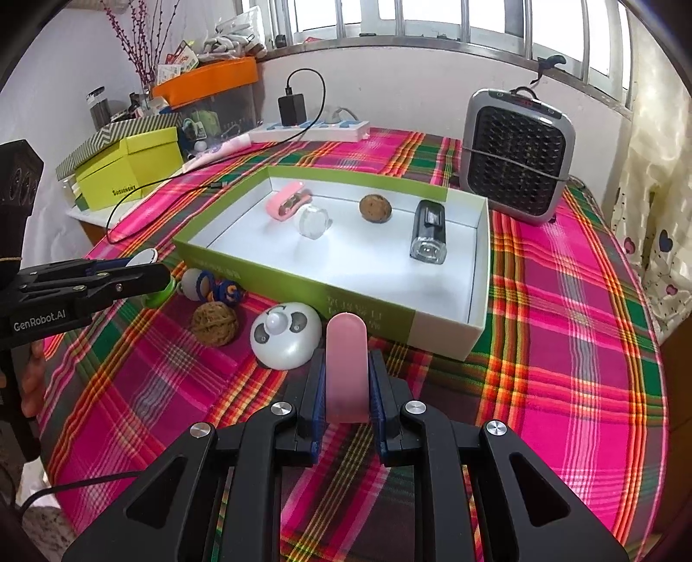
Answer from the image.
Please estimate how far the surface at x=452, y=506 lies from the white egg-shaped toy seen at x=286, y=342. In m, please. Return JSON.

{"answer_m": 0.117}

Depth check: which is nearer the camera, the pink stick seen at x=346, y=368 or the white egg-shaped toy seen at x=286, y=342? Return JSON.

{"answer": "pink stick"}

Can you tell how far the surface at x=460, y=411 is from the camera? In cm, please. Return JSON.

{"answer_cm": 12.5}

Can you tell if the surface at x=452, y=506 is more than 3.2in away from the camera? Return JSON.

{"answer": false}

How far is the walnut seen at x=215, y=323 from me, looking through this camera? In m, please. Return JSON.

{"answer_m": 0.149}

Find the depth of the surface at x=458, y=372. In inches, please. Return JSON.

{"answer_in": 5.6}

